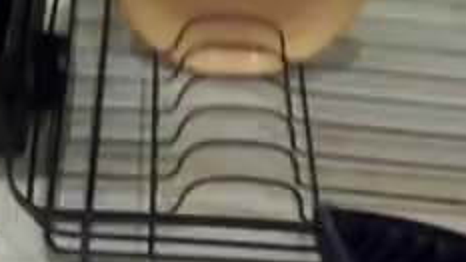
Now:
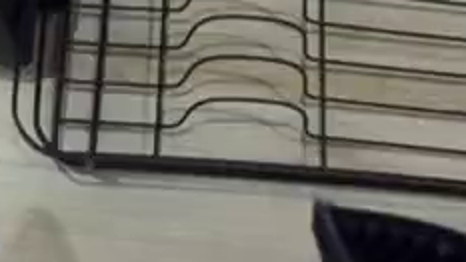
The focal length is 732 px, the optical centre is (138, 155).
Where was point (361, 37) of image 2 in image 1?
[346, 134]
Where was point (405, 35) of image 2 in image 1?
[388, 134]
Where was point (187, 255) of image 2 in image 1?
out of view
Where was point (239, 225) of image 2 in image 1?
out of view
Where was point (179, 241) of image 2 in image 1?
out of view
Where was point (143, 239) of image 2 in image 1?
out of view
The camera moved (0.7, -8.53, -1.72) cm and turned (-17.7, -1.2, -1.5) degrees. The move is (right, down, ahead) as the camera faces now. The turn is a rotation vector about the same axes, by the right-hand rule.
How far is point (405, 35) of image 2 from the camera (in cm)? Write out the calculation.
In image 1: (388, 134)
Lens distortion: small
With the camera's turn undone = (388, 134) rotated by (17.7, 1.2, 1.5) degrees = (424, -96)
Parallax in y = -96 − 35 = -131 px
Pixels from centre = -96 − 155 = -251 px
Depth = (focal length × move down − pixels from centre × move ahead) / parallax = (732 × (-8.53) − (-251) × (-1.72)) / (-131) = (-6243.96 − 431.72) / (-131) = -6675.68 / (-131) = 51.0 cm
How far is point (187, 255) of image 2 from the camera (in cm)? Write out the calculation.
In image 1: out of view, so can't triangulate
Depth ≈ 46.7 cm
